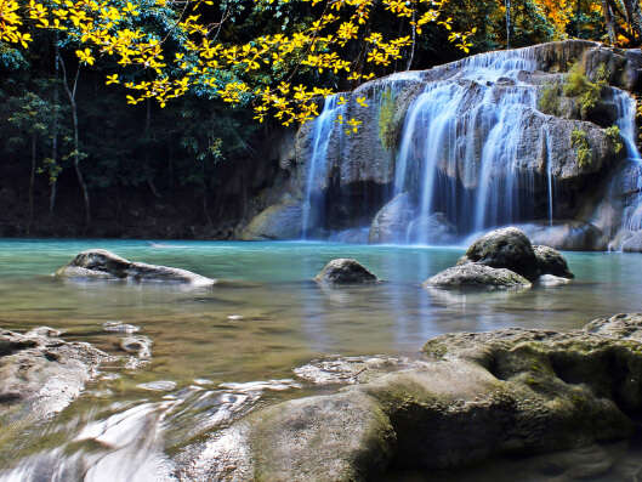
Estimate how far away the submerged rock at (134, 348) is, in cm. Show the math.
Edges: (119, 345), (152, 345)
Physical span ~ 17.7 cm
Span in the image = 152 - 119 = 33 px
Focal length ~ 580 px
Distance = focal length * physical span / span in the image = 580 * 17.7 / 33 = 311.1 cm
